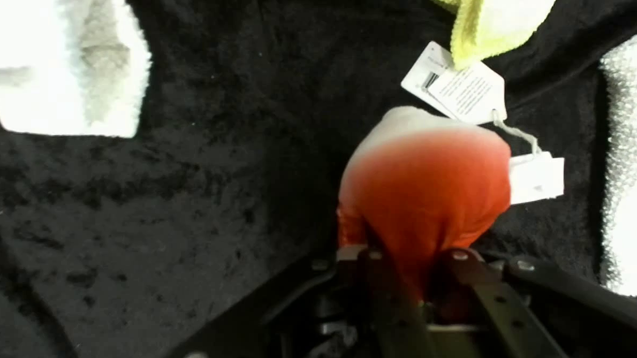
Question: what depth is the spot at pixel [136, 158] at
In millimeters, please. No need to be exact. Write numbers in words.
Answer: two hundred seven millimetres

Question: From this vantage point, how far off is the spot at pixel [582, 306] in millimeters? No need to be exact. Write numbers in words.
Answer: one hundred two millimetres

Question: What's the spatial distance between the spot at pixel [156, 270] and the spot at pixel [287, 232] in millimeters? No need to be exact. Write numbers in words.
Answer: seventy-eight millimetres

Question: So how far is the spot at pixel [462, 299] from the spot at pixel [136, 158] in millimeters? No need to be exact. Write numbers in words.
Answer: one hundred seventy-three millimetres

Question: How long would a straight line from the spot at pixel [222, 27] to the spot at pixel [68, 151] be in millimeters? No need to be exact. Write numbers in words.
Answer: one hundred one millimetres

Question: Check whether the distance from the camera to the spot at pixel [287, 232] exceeds 400 millimetres. Reply YES or NO.
Answer: NO

Question: which is nearer, the spot at pixel [462, 299] or the spot at pixel [156, 270]
Answer: the spot at pixel [462, 299]

